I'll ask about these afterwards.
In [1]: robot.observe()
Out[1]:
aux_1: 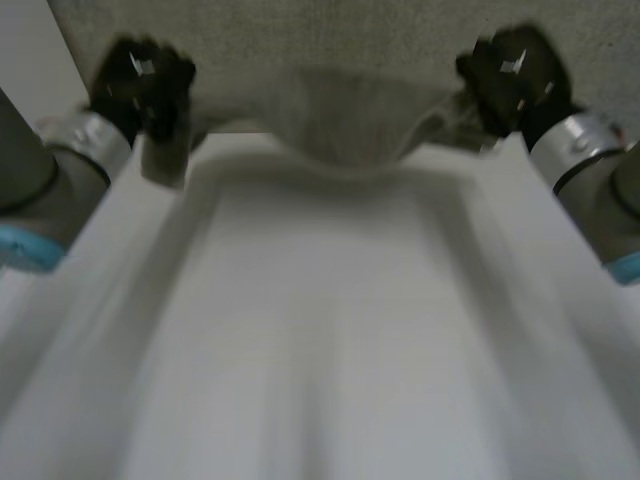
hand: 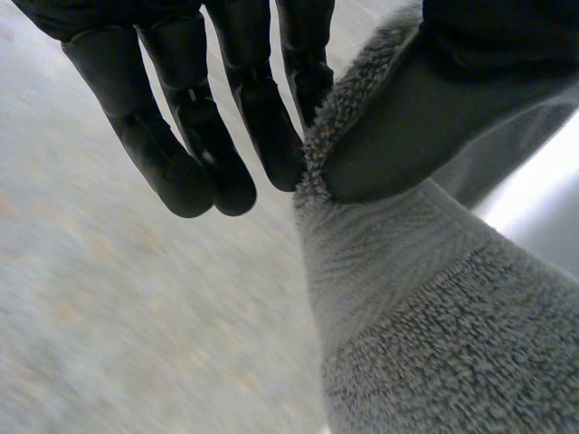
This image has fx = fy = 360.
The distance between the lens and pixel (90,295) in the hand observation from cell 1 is 50.0 centimetres.
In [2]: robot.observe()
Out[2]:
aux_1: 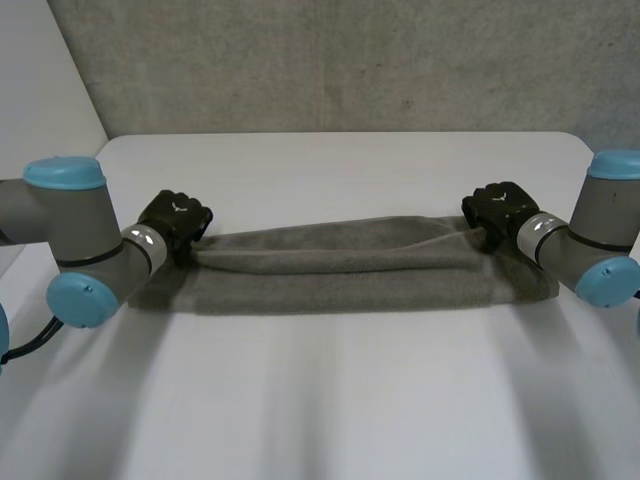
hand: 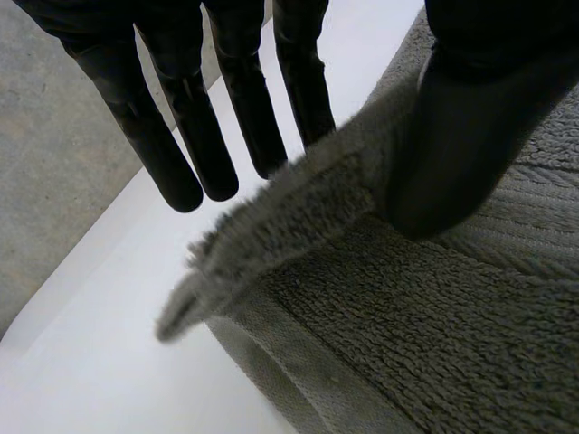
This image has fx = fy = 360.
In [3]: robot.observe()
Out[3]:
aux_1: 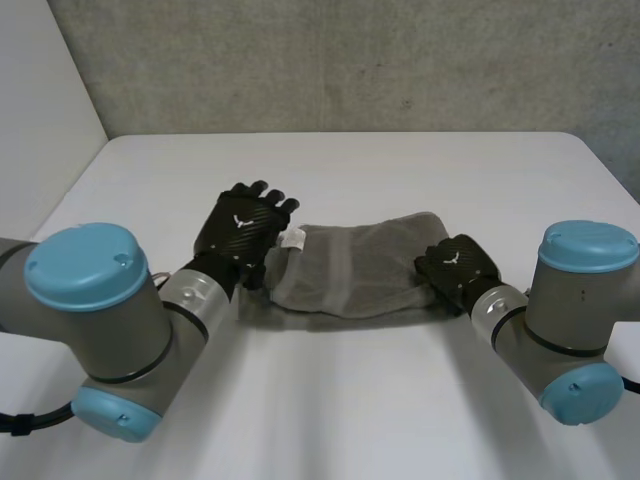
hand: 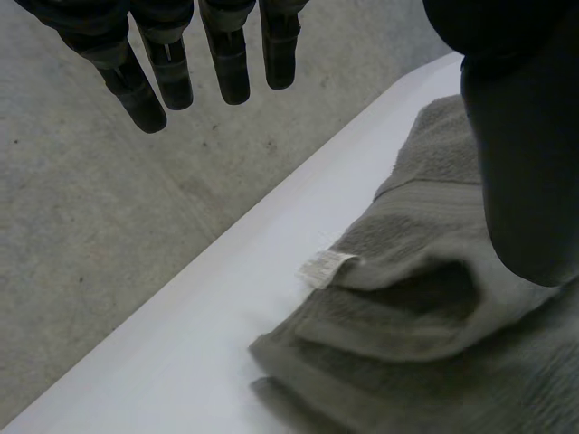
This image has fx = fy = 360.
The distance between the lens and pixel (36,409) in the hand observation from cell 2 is 27.6 centimetres.
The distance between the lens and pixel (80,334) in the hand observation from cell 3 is 56.8 centimetres.
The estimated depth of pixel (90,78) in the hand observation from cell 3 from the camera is 57.2 centimetres.
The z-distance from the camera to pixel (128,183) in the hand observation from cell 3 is 60.2 centimetres.
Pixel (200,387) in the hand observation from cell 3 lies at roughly 29.3 centimetres from the camera.
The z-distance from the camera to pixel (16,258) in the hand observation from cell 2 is 47.3 centimetres.
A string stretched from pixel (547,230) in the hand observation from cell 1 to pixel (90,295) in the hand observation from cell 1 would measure 64.9 centimetres.
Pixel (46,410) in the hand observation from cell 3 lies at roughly 47.5 centimetres from the camera.
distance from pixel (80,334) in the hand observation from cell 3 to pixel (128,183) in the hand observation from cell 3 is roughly 25.8 centimetres
